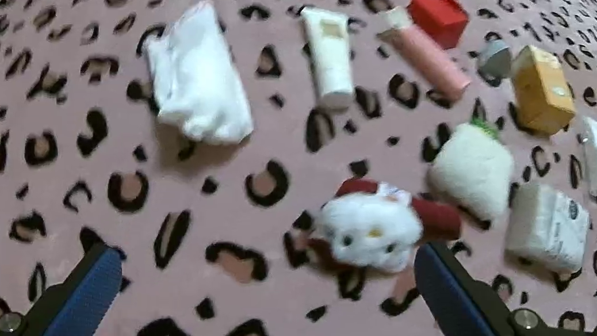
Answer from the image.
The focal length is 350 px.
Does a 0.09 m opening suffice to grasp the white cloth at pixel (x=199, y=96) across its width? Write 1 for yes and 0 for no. 1
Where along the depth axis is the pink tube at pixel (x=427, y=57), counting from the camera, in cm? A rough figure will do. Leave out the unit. 29
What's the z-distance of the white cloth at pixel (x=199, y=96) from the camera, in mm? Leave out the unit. 223
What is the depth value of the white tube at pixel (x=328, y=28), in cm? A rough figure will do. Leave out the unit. 31
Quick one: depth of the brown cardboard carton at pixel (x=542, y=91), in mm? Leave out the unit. 260
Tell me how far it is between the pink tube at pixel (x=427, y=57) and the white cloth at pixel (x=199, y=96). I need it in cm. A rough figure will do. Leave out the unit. 21
